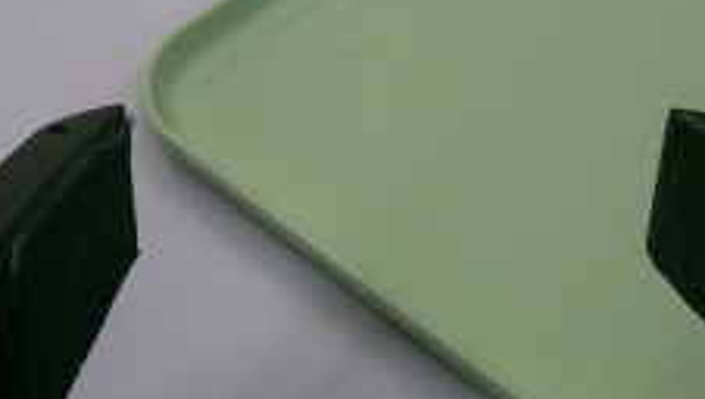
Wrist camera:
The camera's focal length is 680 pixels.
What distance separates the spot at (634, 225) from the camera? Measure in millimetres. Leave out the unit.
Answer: 203
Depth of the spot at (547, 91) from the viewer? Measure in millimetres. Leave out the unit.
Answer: 232
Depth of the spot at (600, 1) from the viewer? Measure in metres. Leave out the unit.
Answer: 0.262
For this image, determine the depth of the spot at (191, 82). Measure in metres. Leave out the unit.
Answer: 0.218
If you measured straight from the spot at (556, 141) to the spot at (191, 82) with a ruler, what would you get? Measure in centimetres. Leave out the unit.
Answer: 12.0
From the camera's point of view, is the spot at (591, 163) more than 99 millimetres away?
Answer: yes
